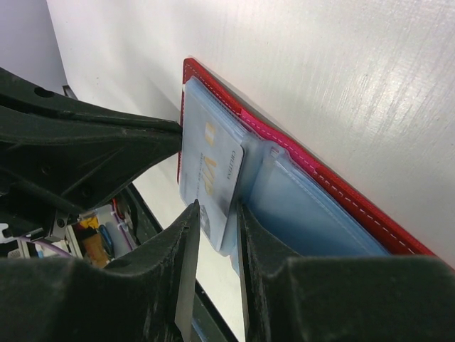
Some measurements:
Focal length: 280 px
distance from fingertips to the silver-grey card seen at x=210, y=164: 2.5 centimetres.
